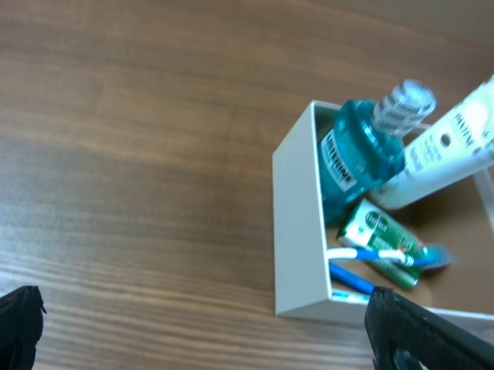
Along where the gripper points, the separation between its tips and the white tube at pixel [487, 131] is 0.190 m.
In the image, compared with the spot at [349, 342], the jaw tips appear higher.
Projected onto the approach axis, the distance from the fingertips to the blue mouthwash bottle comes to 0.193 m.
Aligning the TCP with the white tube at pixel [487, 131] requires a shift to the right.
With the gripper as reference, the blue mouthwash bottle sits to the right.
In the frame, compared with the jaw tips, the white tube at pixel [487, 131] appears higher.
